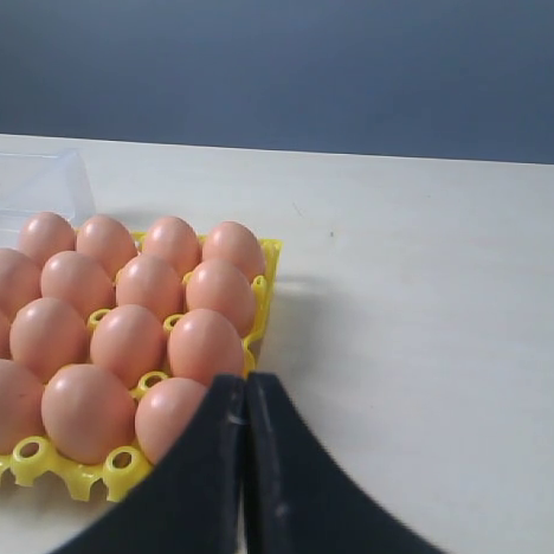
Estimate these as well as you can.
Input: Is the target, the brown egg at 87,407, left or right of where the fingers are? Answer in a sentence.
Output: With the gripper as reference, the brown egg at 87,407 sits to the left.
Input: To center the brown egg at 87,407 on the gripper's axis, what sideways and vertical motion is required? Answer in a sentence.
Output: To line the gripper up with the brown egg at 87,407 in its own frame, it should move 2.8 in to the left and 3.3 in down.
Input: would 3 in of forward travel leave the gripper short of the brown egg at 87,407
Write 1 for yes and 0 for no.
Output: 1
